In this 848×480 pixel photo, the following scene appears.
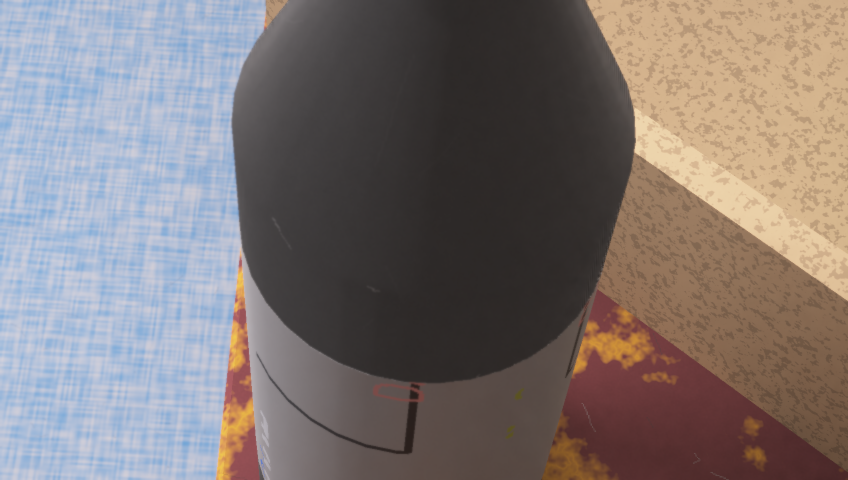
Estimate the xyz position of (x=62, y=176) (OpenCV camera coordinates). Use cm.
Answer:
(-31.3, -5.5, 149.7)

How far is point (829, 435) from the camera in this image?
488 mm

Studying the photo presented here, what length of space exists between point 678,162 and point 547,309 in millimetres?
141

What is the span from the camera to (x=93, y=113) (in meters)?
1.532

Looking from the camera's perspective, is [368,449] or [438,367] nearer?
[438,367]

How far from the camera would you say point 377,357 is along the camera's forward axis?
1.082 ft

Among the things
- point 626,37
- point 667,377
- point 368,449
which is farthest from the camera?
point 626,37

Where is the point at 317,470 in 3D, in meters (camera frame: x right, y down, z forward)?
(-0.024, 0.052, 0.391)

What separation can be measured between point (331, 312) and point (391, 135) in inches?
1.88

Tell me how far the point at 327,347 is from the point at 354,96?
0.066 meters

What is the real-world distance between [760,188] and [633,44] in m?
0.065

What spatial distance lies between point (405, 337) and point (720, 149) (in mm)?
249

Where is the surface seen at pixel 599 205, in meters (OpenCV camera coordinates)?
(0.032, -0.006, 0.312)

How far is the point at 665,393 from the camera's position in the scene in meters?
0.505

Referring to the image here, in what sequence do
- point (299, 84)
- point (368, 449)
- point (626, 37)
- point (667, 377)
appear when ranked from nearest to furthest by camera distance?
1. point (299, 84)
2. point (368, 449)
3. point (667, 377)
4. point (626, 37)

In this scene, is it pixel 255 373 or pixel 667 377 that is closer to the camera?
pixel 255 373

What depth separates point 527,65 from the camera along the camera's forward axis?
28.3 centimetres

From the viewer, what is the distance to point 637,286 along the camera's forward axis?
50.4 cm

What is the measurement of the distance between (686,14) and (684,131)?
4.7 centimetres

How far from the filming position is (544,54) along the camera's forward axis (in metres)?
0.284

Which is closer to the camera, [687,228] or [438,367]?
[438,367]

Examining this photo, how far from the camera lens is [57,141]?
151.5cm

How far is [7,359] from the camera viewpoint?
140.8cm
